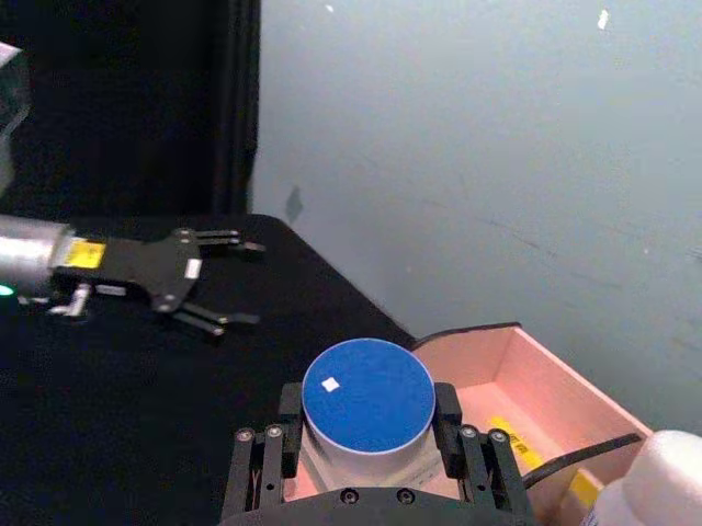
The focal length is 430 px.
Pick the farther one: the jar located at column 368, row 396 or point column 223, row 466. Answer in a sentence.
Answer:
Point column 223, row 466 sits farther back.
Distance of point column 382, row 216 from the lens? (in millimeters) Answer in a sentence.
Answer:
It's roughly 590 millimeters from the lens.
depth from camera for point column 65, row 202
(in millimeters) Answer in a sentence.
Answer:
It's about 798 millimeters away.
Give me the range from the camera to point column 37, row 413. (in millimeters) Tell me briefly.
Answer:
About 356 millimeters.
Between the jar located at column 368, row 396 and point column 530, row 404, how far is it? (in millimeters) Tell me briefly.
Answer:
approx 226 millimeters
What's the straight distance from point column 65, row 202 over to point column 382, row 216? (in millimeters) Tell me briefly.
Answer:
Straight line: 612 millimeters.
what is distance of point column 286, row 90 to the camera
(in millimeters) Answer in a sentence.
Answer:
It's about 789 millimeters away.
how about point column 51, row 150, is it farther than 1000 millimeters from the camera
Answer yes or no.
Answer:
No
